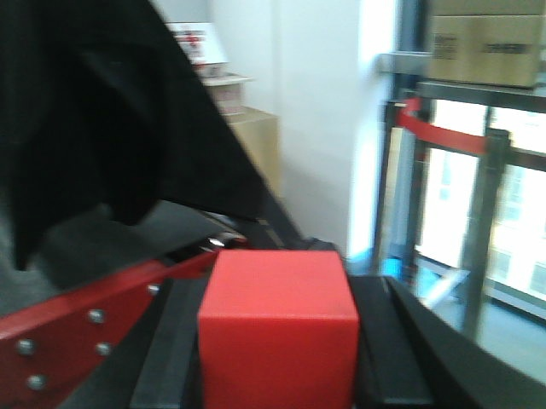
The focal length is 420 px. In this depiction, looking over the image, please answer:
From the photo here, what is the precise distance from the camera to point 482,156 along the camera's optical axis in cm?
103.4

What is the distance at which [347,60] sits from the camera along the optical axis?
1732 mm

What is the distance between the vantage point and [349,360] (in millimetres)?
92

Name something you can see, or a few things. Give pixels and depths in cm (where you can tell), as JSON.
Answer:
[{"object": "cardboard box", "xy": [484, 43], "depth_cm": 105.8}, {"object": "white carton", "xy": [200, 43]}]

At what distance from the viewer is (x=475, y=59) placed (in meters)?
1.086

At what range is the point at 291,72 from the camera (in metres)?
1.961

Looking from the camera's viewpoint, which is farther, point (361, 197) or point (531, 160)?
point (361, 197)

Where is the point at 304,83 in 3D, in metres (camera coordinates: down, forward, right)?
(-0.490, 1.933, 0.143)

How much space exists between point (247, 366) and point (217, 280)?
0.020 meters

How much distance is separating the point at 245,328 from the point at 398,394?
0.097ft

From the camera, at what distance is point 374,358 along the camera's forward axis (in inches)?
3.30

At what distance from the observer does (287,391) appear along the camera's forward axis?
84 mm

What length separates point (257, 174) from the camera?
2.342 feet

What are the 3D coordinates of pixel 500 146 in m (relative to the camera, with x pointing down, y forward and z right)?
(-0.104, 1.010, 0.536)

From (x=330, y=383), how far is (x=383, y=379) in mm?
11

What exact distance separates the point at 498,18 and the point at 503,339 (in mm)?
1216

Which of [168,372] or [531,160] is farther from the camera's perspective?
[531,160]

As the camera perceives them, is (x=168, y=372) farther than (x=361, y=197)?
No
